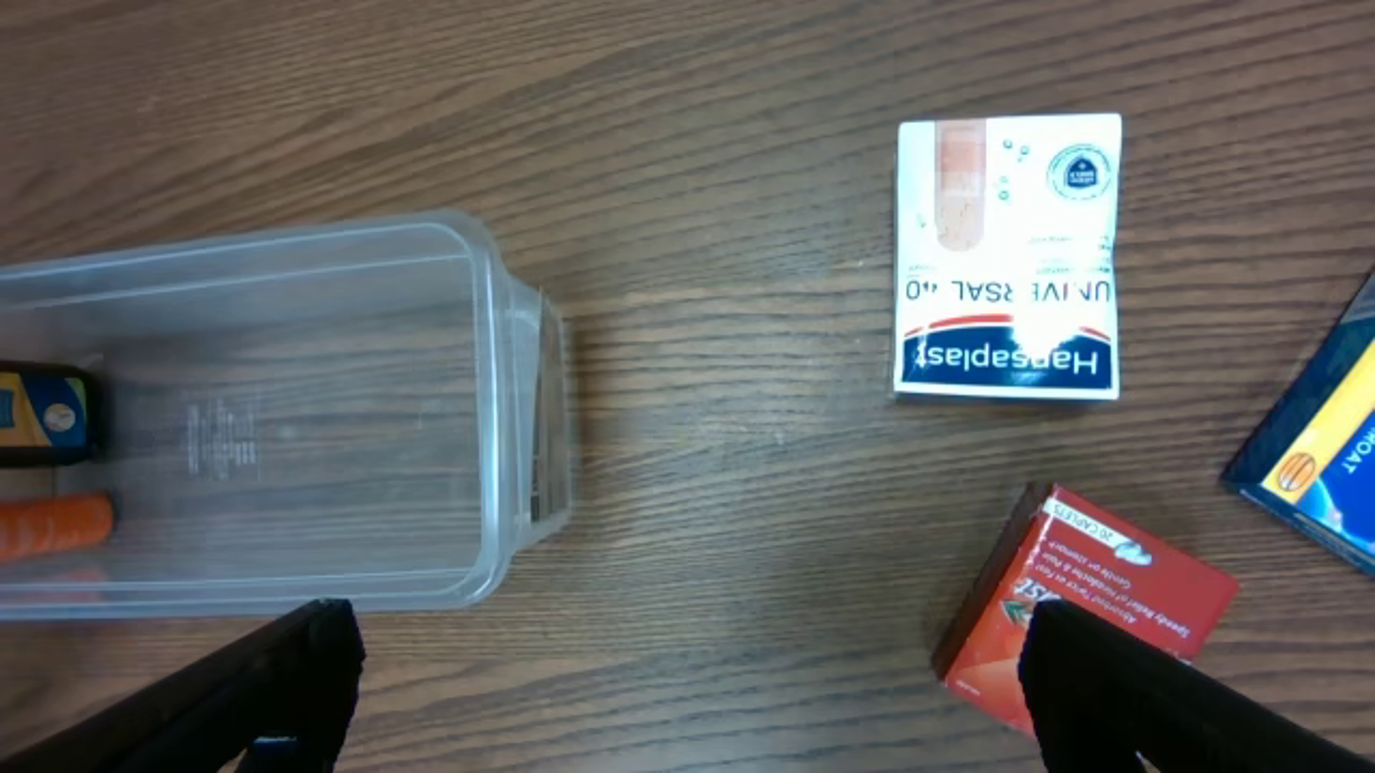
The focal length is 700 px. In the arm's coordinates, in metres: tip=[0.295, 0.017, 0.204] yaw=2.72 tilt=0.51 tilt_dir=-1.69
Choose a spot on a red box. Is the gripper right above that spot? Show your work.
Red box: pixel (1077, 557)
Spot straight below the gripper: (764, 492)
Error right in the picture ≈ 0.115 m
Error up in the picture ≈ -0.016 m
Picture right, in the arm's axes = (cos(yaw), sin(yaw)) = (cos(2.72), sin(2.72)) = (-0.912, 0.409)
Picture up, in the arm's axes = (-sin(yaw), cos(yaw)) = (-0.409, -0.912)
Move = error right × picture right + error up × picture up = 0.115 × (-0.912, 0.409) + (-0.016) × (-0.409, -0.912) = (-0.098, 0.062) m
New position = tip + move = (0.295, 0.017) + (-0.098, 0.062) = (0.197, 0.079) m
Distance to move = √((-0.098)² + 0.062²) = 0.116 m
Lined up (within 0.02 m)? 0.116 ≥ 0.02, so no
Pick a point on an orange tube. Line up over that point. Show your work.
Orange tube: pixel (69, 522)
Spot straight below the gripper: (764, 492)
Error right in the picture ≈ -0.345 m
Error up in the picture ≈ -0.023 m
Picture right, in the arm's axes = (cos(yaw), sin(yaw)) = (cos(2.72), sin(2.72)) = (-0.912, 0.409)
Picture up, in the arm's axes = (-sin(yaw), cos(yaw)) = (-0.409, -0.912)
Move = error right × picture right + error up × picture up = -0.345 × (-0.912, 0.409) + (-0.023) × (-0.409, -0.912) = (0.324, -0.120) m
New position = tip + move = (0.295, 0.017) + (0.324, -0.120) = (0.619, -0.103) m
Distance to move = √(0.324² + (-0.120)²) = 0.346 m
Lined up to begin with (within 0.02 m)? 0.346 ≥ 0.02, so no
